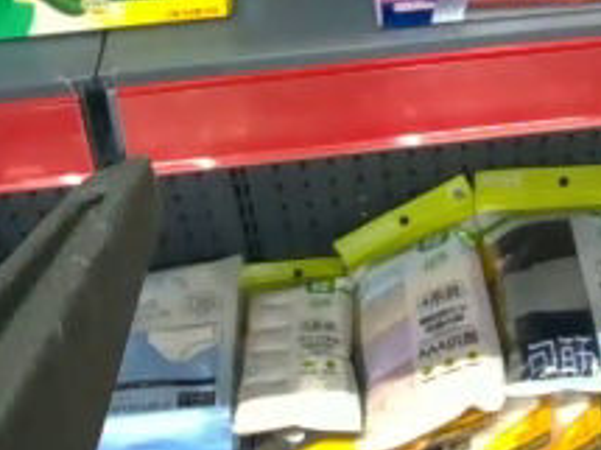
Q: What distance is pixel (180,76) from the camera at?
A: 0.410 m
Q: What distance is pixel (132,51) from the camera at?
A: 0.427 m
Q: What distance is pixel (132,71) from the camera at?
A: 0.415 m
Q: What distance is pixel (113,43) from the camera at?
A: 0.434 m
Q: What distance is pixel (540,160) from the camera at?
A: 0.811 m
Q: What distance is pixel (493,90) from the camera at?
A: 0.398 m
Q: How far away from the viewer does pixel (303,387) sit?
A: 0.729 m
